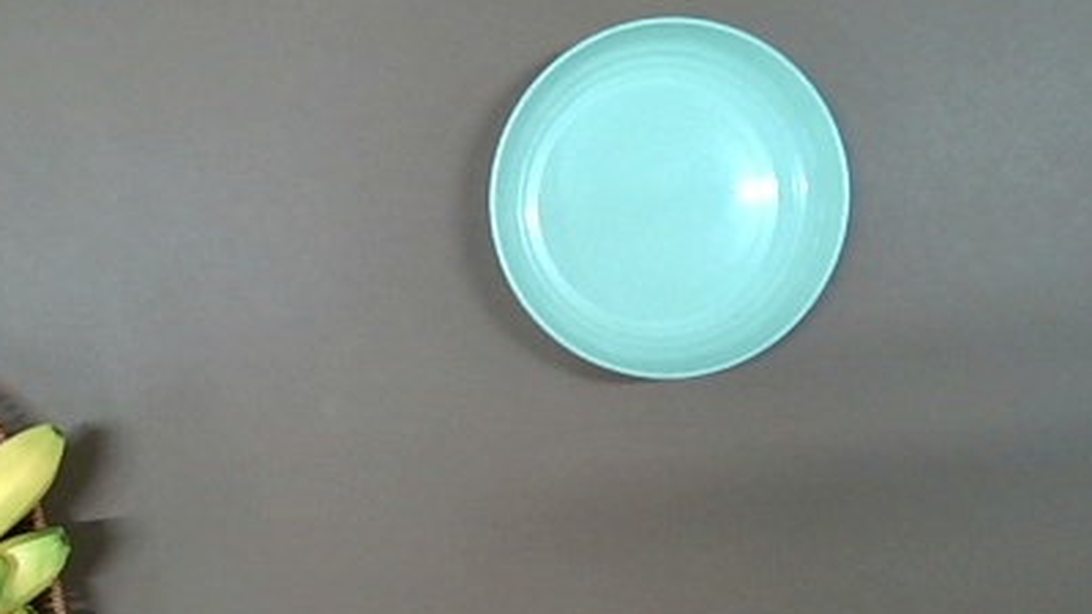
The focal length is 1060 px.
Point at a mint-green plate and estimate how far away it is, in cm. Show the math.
Position in the image: (670, 178)
Edges: (668, 17), (668, 377)
Size in the image = 377 − 17 = 360 px
Physical size ≈ 19.9 cm
Distance = focal length × physical size / size in the image = 1060 × 19.9 / 360 = 58.6 cm
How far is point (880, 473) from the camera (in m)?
0.616
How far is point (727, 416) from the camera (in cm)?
61.6
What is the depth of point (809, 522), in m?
0.619
